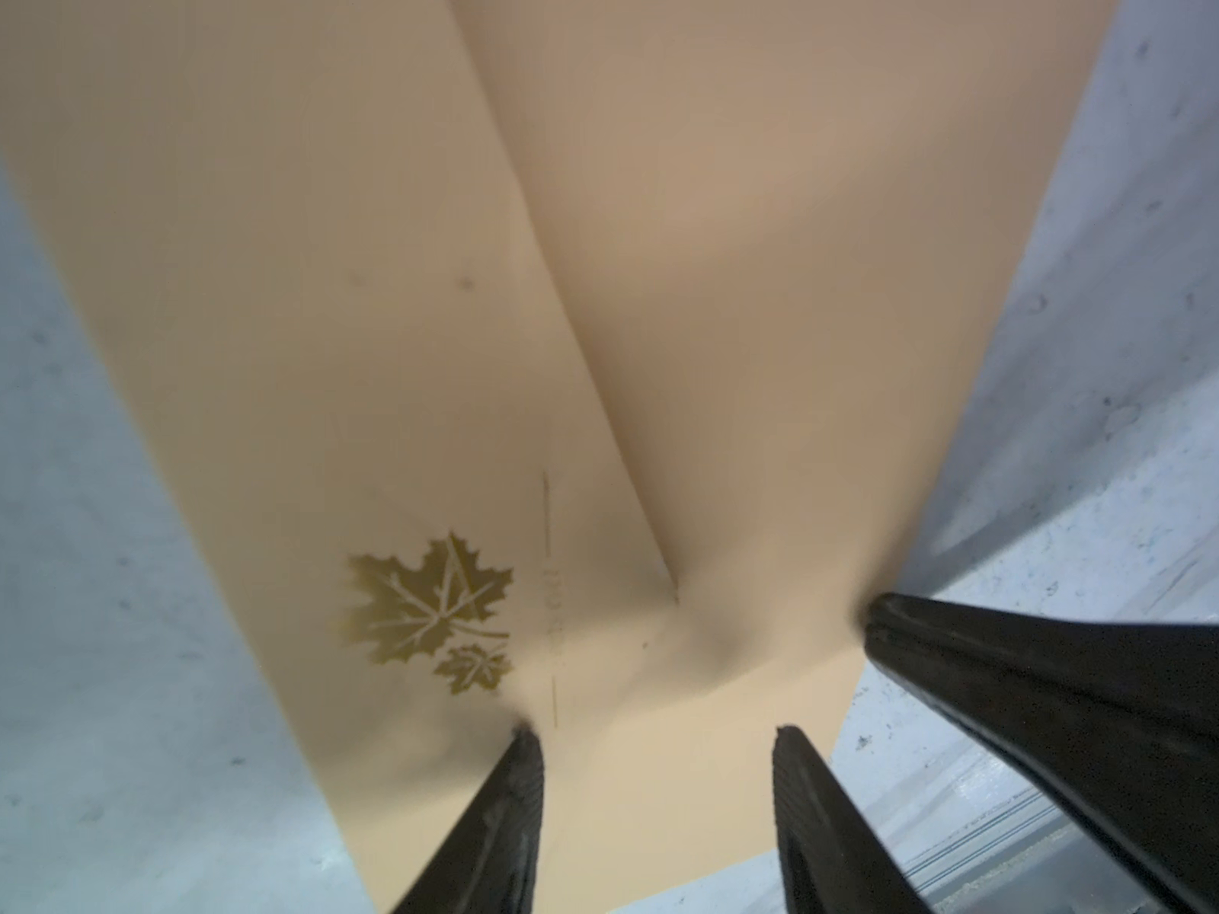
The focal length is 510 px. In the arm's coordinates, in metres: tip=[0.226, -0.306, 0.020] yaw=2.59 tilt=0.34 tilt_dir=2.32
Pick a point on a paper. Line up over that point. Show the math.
Paper: at (782, 173)
Where the gripper would land: (619, 715)
Offset right in the picture ≈ 0.021 m
Offset up in the picture ≈ 0.087 m
Picture right, in the arm's axes = (cos(yaw), sin(yaw)) = (cos(2.59), sin(2.59)) = (-0.852, 0.524)
Picture up, in the arm's axes = (-sin(yaw), cos(yaw)) = (-0.524, -0.852)
Move = offset right × picture right + offset up × picture up = 0.021 × (-0.852, 0.524) + 0.087 × (-0.524, -0.852) = (-0.063, -0.063) m
New position = tip + move = (0.226, -0.306) + (-0.063, -0.063) = (0.163, -0.369) m
Length of the move = √((-0.063)² + (-0.063)²) = 0.089 m
Lined up before moving (within 0.02 m)? 0.089 ≥ 0.02, so no
